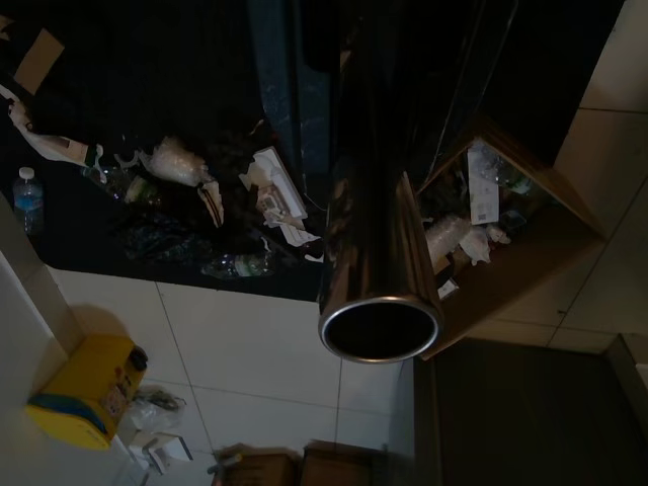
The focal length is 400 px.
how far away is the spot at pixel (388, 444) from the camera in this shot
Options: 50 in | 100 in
50 in
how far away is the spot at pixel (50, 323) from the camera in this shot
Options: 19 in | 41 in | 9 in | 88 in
41 in
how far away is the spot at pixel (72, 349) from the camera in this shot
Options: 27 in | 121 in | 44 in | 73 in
44 in
